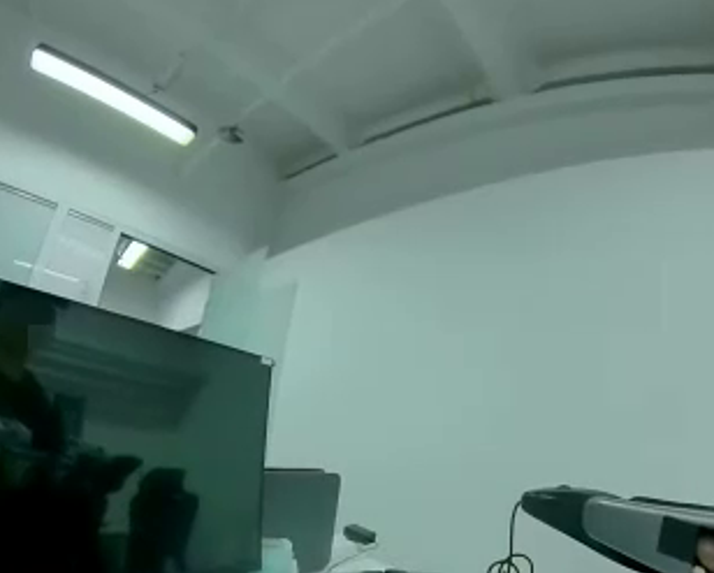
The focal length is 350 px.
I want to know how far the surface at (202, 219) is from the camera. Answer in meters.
~3.447 meters
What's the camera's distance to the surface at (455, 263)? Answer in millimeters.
~2046 millimeters
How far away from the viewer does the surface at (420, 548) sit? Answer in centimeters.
~137.6 centimeters
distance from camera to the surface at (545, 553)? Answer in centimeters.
~101.5 centimeters
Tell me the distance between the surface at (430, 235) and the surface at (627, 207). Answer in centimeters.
~113.6 centimeters
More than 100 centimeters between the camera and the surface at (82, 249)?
yes
